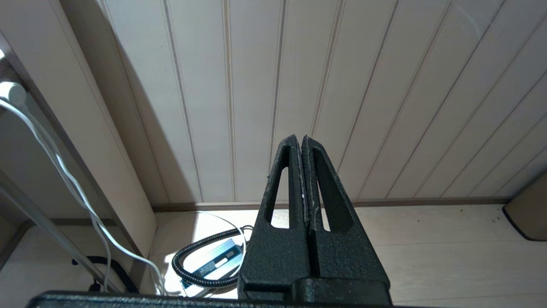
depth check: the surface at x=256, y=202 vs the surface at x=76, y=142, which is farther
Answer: surface at x=256, y=202
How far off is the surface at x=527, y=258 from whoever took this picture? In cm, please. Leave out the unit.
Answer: 116.3
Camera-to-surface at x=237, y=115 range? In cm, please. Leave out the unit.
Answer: 82.9
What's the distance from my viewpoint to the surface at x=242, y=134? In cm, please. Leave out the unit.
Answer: 88.6
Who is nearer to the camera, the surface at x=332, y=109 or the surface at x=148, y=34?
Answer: surface at x=148, y=34
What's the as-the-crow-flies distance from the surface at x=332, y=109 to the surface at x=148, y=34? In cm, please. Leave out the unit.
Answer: 53.2
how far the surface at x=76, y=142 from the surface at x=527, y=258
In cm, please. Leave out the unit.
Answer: 168.7
